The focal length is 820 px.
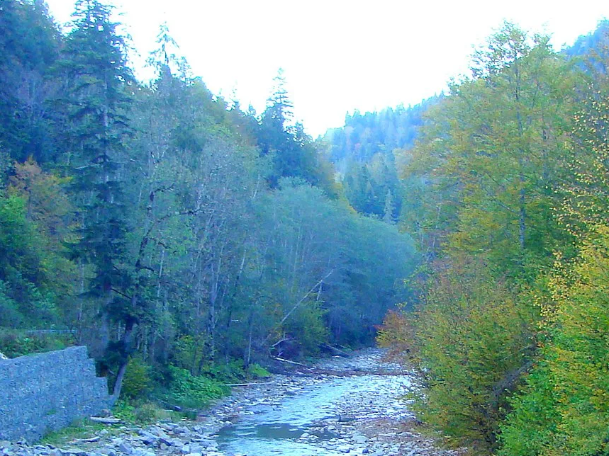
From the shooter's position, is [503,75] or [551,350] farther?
[503,75]

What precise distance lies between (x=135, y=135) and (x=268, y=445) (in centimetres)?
1197

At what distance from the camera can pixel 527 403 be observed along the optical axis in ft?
42.0

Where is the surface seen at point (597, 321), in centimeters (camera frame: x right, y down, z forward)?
(381, 120, 1022)

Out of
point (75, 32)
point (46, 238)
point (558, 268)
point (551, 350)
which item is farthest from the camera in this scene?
point (46, 238)

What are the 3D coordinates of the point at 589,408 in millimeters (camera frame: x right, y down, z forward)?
(3543, 2226, 9634)

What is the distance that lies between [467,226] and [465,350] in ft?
22.5

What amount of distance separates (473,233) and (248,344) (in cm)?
1712

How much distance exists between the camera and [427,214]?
34.0 m

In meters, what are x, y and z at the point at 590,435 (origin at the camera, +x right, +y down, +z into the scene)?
(3.23, 2.32, 8.70)

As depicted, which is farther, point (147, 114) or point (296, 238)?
point (296, 238)

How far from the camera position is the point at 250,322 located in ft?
124

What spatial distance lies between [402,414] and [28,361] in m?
12.5

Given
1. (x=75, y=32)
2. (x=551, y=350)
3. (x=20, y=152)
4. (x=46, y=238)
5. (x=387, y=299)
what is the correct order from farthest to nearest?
(x=387, y=299), (x=20, y=152), (x=46, y=238), (x=75, y=32), (x=551, y=350)

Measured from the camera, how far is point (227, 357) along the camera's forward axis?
3660 cm

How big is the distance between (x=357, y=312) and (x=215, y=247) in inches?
675

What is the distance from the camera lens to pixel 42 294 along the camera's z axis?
29206 millimetres

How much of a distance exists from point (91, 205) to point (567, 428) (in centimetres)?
1886

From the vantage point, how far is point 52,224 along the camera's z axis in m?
34.0

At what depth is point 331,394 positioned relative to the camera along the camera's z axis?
33.8 m

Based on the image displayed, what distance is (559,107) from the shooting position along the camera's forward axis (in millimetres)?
21928

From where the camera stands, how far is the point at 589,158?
17674 mm

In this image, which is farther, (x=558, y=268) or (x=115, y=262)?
(x=115, y=262)
